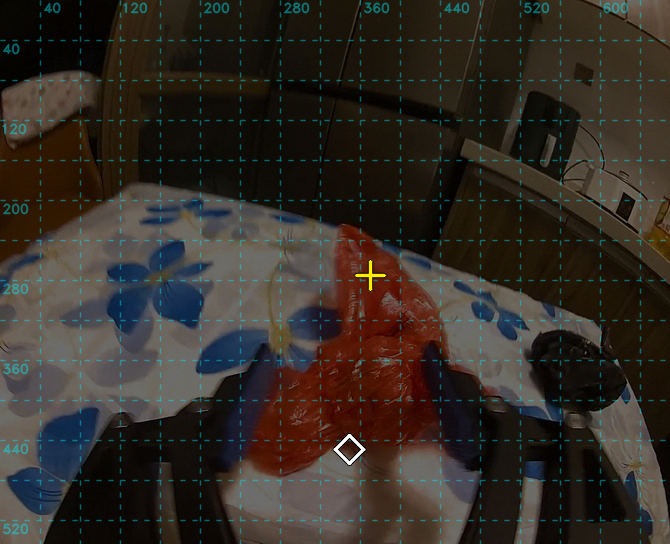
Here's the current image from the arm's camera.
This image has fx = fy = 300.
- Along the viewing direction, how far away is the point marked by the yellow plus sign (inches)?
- 6.1 inches.
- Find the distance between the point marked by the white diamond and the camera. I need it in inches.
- 4.9 inches.
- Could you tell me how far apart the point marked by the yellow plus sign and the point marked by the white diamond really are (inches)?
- 3.6 inches.
